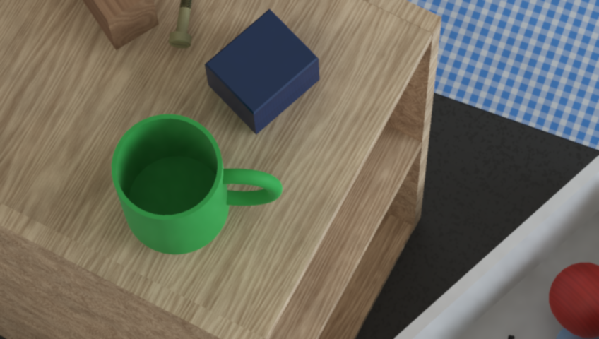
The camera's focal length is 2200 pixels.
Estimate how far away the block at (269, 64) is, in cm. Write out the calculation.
Real span ~ 6.6 cm
Edge pixels: (226, 103), (299, 39)
Span in the image = sqrt((299 - 226)**2 + (103 - 39)**2) = 97 px
Depth = focal length * real span / span in the image = 2200 * 6.6 / 97 = 149.7 cm
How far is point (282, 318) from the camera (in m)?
1.67
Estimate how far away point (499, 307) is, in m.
1.92
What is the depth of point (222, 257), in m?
1.44
